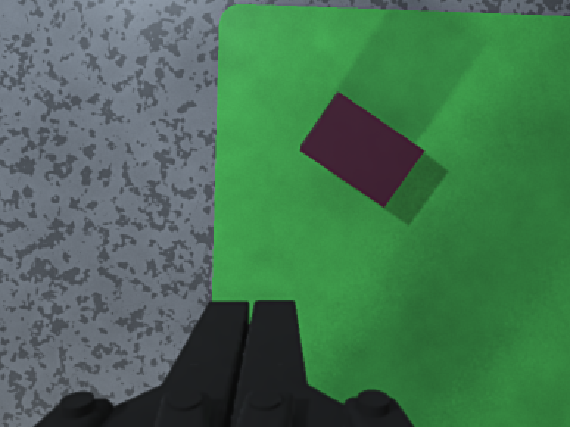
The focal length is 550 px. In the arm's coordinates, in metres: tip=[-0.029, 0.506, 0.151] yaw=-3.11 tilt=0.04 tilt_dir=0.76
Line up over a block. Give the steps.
Block: pixel (361, 149)
Going straight down, the gripper lands at: (288, 181)
Error right in the picture ≈ 0.042 m
Error up in the picture ≈ 0.023 m
Picture right, in the arm's axes = (cos(yaw), sin(yaw)) = (cos(-3.11), sin(-3.11)) = (-1.000, -0.032)
Picture up, in the arm's axes = (-sin(yaw), cos(yaw)) = (0.032, -1.000)
Move = error right * picture right + error up * picture up = 0.042 * (-1.000, -0.032) + 0.023 * (0.032, -1.000) = (-0.041, -0.024) m
Target = tip + move = (-0.029, 0.506) + (-0.041, -0.024) = (-0.070, 0.482) m
Distance to move = sqrt((-0.041)^2 + (-0.024)^2) = 0.048 m
Lined up already (within 0.02 m)? 0.048 >= 0.02, so no
